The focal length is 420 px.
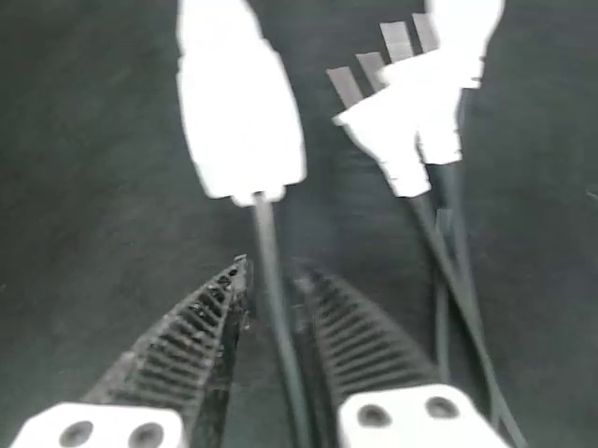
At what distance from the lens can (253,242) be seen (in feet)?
0.54

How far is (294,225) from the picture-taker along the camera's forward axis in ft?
0.54

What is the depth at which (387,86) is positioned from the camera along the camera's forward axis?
0.520 feet

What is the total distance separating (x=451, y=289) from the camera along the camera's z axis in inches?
6.77

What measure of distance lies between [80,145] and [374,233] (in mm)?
113

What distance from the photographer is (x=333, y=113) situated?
6.28 inches

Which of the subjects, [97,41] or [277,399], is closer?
[97,41]

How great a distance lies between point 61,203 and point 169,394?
102 millimetres

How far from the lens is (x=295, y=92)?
0.516 feet

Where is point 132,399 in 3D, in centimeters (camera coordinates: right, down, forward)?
(-3.0, 3.4, 8.0)

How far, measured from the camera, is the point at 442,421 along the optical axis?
73 millimetres

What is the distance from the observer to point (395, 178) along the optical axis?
16.2cm

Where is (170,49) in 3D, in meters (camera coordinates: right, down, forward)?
(-0.044, -0.060, 0.151)

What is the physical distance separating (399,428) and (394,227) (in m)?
0.10

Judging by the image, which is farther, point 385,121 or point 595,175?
point 595,175

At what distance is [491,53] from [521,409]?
0.490 feet

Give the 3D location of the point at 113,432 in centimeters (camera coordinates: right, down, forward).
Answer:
(-3.0, 3.5, 7.0)

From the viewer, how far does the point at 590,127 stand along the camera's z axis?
0.17m

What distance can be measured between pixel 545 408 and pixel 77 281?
20.1 centimetres

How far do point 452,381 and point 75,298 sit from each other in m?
0.15
